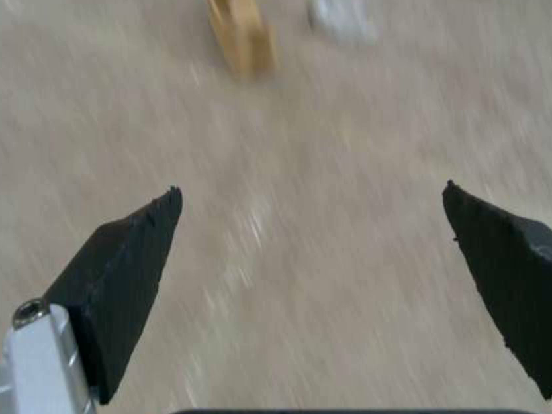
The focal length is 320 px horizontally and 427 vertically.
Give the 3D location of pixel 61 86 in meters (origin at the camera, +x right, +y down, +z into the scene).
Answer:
(-0.341, -0.144, 0.523)

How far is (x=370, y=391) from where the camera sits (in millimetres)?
361

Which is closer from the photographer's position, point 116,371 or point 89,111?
point 116,371

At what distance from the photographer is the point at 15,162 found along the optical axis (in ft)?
1.45

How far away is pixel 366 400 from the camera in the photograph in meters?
0.35

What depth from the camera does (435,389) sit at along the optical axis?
0.37 metres

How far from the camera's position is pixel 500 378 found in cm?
39.1

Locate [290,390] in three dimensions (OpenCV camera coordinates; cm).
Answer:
(1.6, 14.9, 35.1)

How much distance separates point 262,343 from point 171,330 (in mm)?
102

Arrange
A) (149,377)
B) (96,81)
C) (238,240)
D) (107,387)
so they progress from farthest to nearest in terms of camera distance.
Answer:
(96,81), (238,240), (149,377), (107,387)

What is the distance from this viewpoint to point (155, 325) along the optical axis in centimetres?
36.3

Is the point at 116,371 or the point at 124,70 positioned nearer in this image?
the point at 116,371

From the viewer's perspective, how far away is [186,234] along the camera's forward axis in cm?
42.6

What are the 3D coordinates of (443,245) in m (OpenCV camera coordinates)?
(0.256, 0.044, 0.483)

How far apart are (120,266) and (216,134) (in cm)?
45.2

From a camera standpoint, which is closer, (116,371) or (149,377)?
(116,371)

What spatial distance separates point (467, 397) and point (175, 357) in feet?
1.11

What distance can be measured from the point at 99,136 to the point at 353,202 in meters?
0.39

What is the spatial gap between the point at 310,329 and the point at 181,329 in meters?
0.15

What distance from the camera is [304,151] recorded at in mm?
496

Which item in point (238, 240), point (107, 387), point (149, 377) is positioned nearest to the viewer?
point (107, 387)

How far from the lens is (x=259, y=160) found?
20.05 inches

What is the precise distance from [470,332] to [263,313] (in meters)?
0.27
